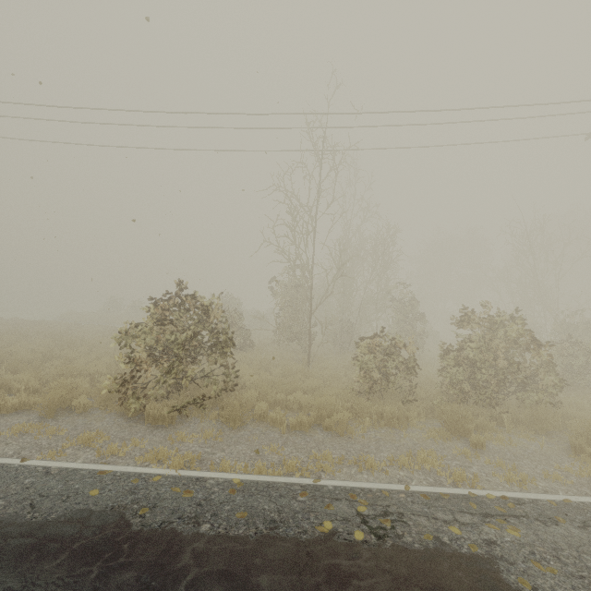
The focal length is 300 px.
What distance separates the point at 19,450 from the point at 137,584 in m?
4.38

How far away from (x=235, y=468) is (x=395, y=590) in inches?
121

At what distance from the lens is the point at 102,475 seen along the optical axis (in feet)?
14.9

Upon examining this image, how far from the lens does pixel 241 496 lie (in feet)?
13.9

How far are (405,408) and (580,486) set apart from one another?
391 cm

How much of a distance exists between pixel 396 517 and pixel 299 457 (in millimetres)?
2220

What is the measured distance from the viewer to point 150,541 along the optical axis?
3.30 meters

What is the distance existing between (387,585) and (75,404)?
7.53m

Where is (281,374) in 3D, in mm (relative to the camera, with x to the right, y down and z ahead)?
(-557, 3073, 11500)

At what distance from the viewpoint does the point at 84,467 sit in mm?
4730

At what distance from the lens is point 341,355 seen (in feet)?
55.5

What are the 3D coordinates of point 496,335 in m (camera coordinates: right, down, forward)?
(6.43, 1.29, 9.45)

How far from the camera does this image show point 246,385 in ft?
32.7

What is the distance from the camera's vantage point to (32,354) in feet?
37.2

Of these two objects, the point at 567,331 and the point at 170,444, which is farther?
the point at 567,331

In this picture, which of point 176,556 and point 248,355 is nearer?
point 176,556

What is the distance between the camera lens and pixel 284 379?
10.6m

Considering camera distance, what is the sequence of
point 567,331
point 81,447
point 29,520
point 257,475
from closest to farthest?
1. point 29,520
2. point 257,475
3. point 81,447
4. point 567,331

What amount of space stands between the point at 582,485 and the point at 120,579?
24.2 ft

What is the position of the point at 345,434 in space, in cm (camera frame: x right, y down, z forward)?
(118, 325, 691)

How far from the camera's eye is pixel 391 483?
5004 millimetres

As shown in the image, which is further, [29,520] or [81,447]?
[81,447]

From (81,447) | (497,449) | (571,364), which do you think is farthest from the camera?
(571,364)
